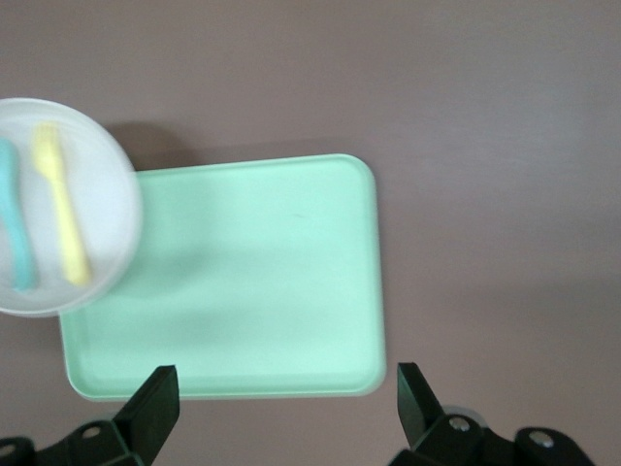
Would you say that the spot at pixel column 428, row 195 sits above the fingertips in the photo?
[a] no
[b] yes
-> [b] yes
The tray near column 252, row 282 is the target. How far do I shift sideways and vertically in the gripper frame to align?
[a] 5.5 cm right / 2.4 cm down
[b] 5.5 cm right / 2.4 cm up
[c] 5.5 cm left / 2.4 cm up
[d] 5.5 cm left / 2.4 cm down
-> [d] 5.5 cm left / 2.4 cm down
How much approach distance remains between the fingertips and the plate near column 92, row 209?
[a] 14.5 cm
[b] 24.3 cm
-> [b] 24.3 cm
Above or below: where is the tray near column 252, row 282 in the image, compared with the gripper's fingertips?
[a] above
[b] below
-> [a] above
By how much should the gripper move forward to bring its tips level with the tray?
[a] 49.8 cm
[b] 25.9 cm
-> [b] 25.9 cm
